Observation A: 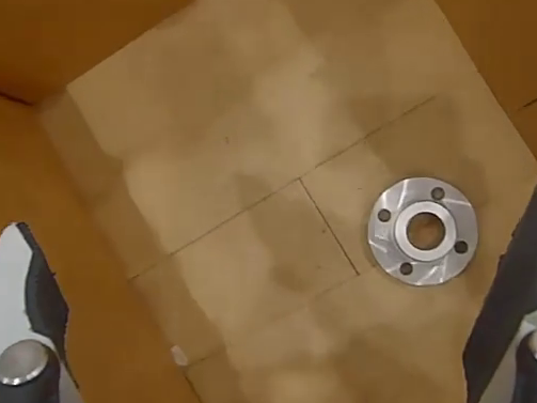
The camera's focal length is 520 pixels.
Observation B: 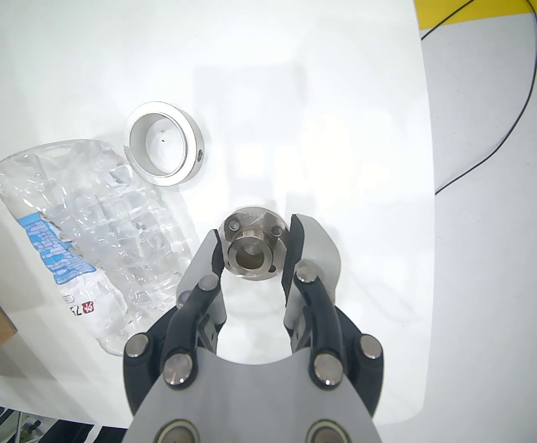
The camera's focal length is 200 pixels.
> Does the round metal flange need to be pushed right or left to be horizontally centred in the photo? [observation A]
left
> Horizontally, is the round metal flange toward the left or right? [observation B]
left
